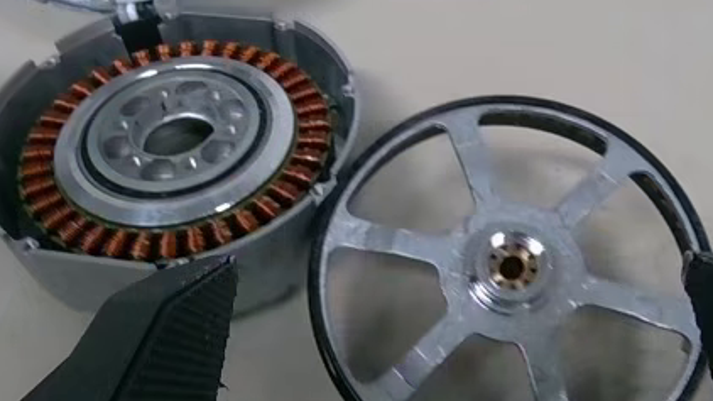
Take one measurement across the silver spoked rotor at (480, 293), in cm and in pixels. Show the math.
True span: about 7.3 cm
Edge pixels: (311, 293), (658, 293)
Span in the image = 658 - 311 = 347 px
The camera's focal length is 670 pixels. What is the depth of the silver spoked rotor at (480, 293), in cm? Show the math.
Depth = focal length * true span / span in the image = 670 * 7.3 / 347 = 14.1 cm
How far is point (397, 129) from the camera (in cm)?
15.3
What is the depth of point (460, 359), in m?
0.15
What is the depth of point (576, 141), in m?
0.16
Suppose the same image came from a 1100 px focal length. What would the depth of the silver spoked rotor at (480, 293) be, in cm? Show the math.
Depth = focal length * true span / span in the image = 1100 * 7.3 / 347 = 23.1 cm
